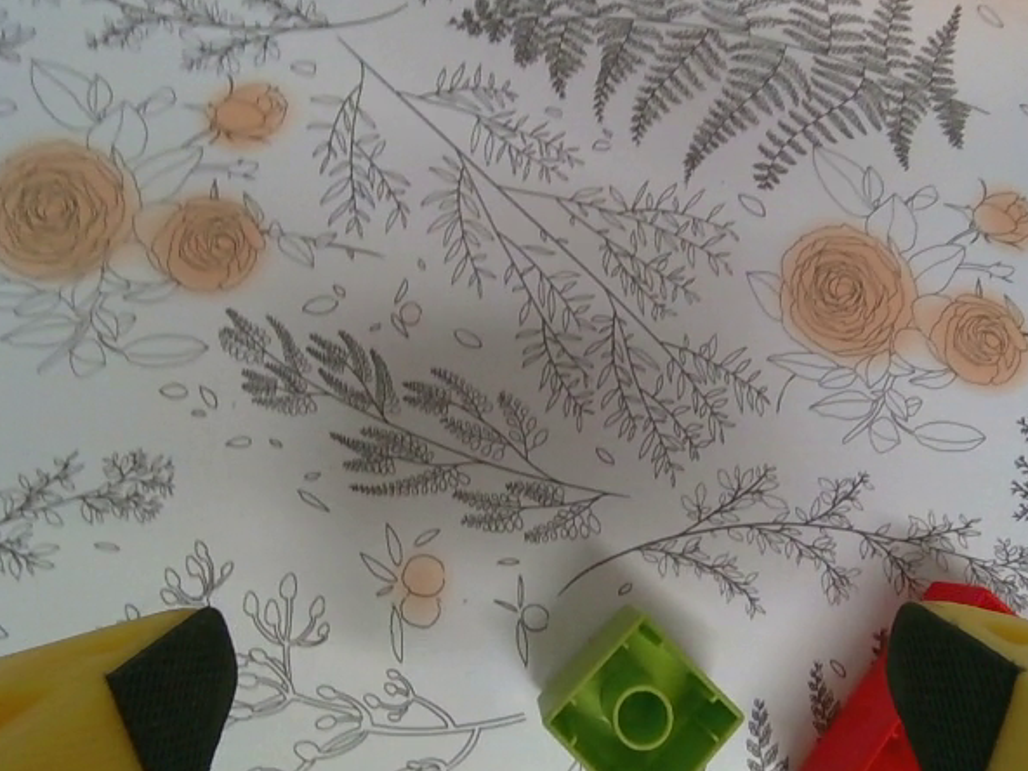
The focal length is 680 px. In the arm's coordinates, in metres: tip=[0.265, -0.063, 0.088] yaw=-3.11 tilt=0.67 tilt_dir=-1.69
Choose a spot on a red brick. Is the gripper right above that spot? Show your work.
Red brick: at (853, 757)
Going straight down, the gripper lands at: (521, 593)
Error right in the picture ≈ 0.077 m
Error up in the picture ≈ -0.038 m
Picture right, in the arm's axes = (cos(yaw), sin(yaw)) = (cos(-3.11), sin(-3.11)) = (-1.000, -0.032)
Picture up, in the arm's axes = (-sin(yaw), cos(yaw)) = (0.032, -1.000)
Move = error right × picture right + error up × picture up = 0.077 × (-1.000, -0.032) + (-0.038) × (0.032, -1.000) = (-0.078, 0.036) m
New position = tip + move = (0.265, -0.063) + (-0.078, 0.036) = (0.187, -0.027) m
Length of the move = √((-0.078)² + 0.036²) = 0.086 m
Lined up (within 0.02 m)? 0.086 ≥ 0.02, so no
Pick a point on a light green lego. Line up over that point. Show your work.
Light green lego: at (641, 714)
Going straight down, the gripper lands at: (521, 593)
Error right in the picture ≈ 0.025 m
Error up in the picture ≈ -0.026 m
Picture right, in the arm's axes = (cos(yaw), sin(yaw)) = (cos(-3.11), sin(-3.11)) = (-1.000, -0.032)
Picture up, in the arm's axes = (-sin(yaw), cos(yaw)) = (0.032, -1.000)
Move = error right × picture right + error up × picture up = 0.025 × (-1.000, -0.032) + (-0.026) × (0.032, -1.000) = (-0.026, 0.025) m
New position = tip + move = (0.265, -0.063) + (-0.026, 0.025) = (0.239, -0.038) m
Length of the move = √((-0.026)² + 0.025²) = 0.036 m
Already lined up (within 0.02 m)? 0.036 ≥ 0.02, so no
